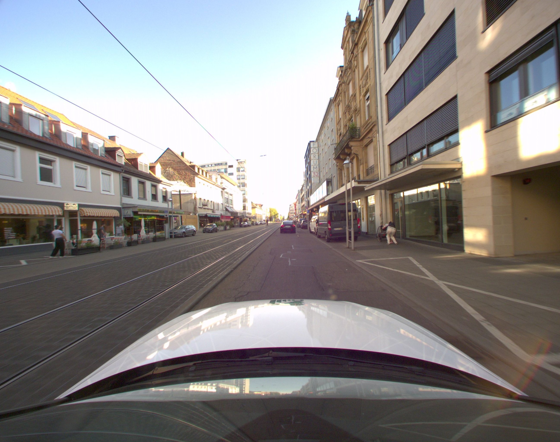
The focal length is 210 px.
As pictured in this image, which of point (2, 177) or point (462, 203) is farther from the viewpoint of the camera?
point (2, 177)

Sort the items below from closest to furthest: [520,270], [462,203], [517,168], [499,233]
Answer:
[520,270], [517,168], [499,233], [462,203]

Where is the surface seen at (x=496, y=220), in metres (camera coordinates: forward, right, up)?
(6.76, 6.87, -0.01)

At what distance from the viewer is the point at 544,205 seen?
6940 mm

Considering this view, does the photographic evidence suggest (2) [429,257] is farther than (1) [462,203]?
No

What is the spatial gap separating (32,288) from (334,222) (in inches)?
484

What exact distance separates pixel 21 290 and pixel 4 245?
14.3 m

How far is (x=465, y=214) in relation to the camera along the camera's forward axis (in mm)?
7655

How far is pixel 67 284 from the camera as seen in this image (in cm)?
528

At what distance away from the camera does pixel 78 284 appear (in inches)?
208

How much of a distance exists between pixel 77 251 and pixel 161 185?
17.5 metres

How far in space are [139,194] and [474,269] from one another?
2877 centimetres

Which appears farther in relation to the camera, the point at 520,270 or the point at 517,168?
the point at 517,168

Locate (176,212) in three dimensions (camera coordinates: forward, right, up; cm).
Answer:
(2808, -1434, 90)

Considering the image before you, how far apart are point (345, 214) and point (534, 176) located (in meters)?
7.61

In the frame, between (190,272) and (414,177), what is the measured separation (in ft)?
32.7

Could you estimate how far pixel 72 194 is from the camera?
53.5 ft

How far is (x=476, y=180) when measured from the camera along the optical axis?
7190 millimetres

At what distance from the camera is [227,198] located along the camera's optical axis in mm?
60721

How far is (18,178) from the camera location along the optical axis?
1309cm

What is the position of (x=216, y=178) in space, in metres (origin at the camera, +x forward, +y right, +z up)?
(52.39, -16.95, 10.25)

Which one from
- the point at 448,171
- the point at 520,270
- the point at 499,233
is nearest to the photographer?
the point at 520,270

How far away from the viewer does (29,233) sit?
16292 mm
